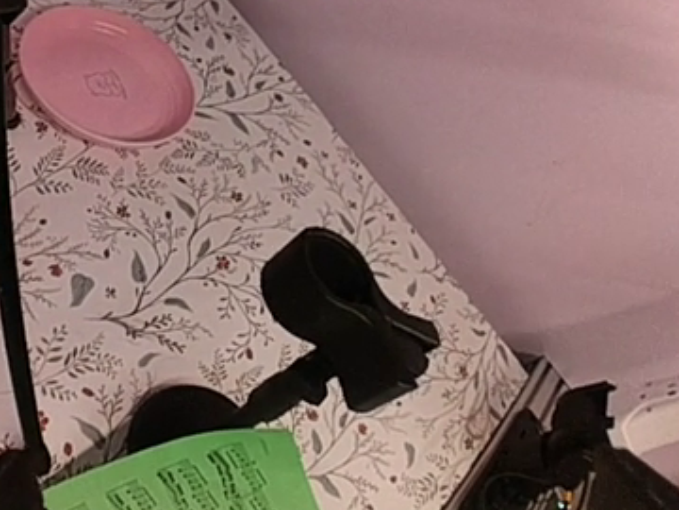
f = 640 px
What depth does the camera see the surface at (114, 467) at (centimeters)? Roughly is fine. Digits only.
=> 41
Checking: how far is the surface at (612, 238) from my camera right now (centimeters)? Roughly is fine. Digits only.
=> 75
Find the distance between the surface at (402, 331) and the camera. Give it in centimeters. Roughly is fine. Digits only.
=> 33
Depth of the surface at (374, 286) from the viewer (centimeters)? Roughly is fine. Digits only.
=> 33
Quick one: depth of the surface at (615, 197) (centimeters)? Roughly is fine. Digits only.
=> 73
